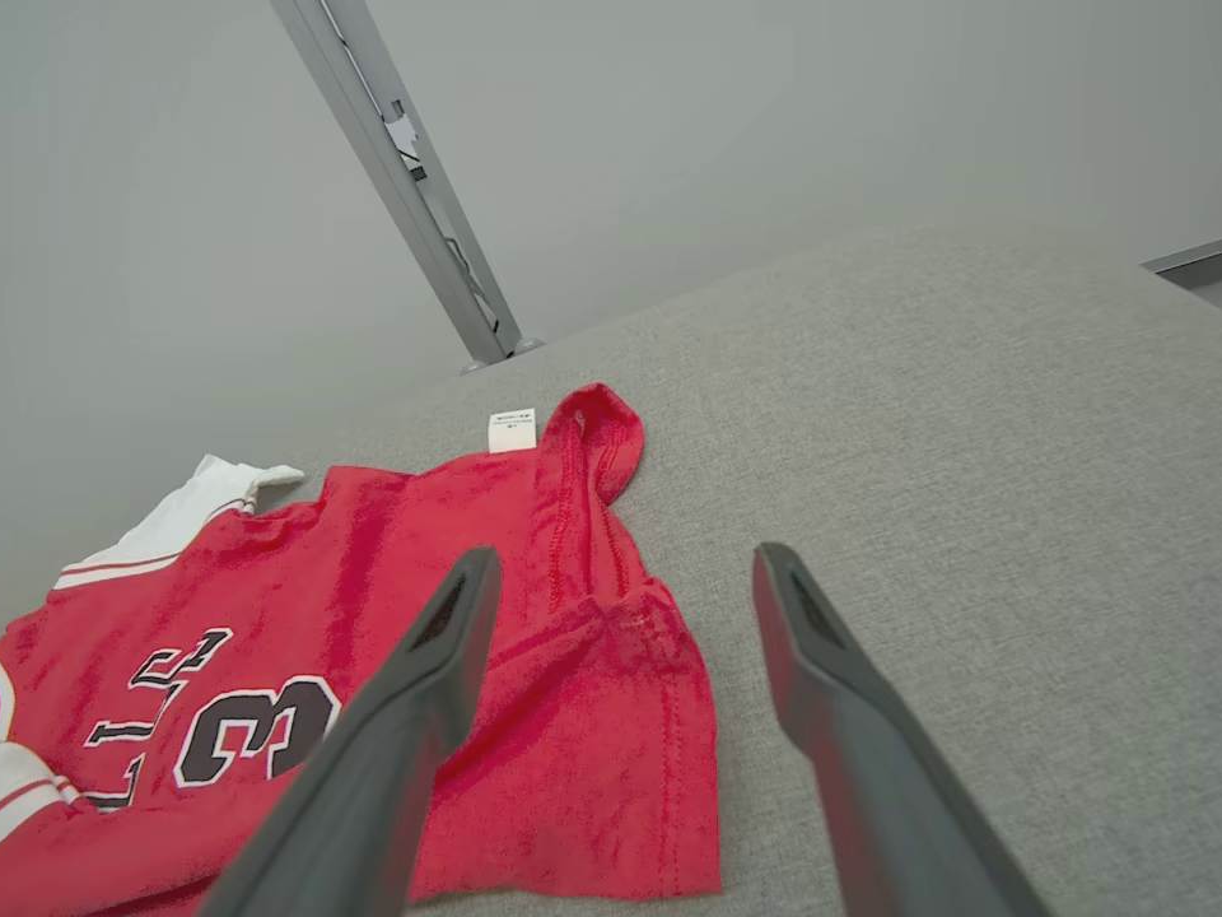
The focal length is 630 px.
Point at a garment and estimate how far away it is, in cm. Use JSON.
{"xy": [145, 708], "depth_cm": 28.4}
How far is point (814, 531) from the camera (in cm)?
24.3
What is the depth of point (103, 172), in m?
0.576
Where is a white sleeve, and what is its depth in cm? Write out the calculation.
Location: (219, 492)
Edge pixels: (70, 587), (253, 467)
Span in the image = √((253 - 70)² + (587 - 467)²) = 219 px
Real span ≈ 13.6 cm
Distance = focal length · real span / span in the image = 630 · 13.6 / 219 = 39.1 cm
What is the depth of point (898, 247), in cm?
40.4
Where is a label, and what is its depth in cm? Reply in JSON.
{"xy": [513, 434], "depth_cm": 35.3}
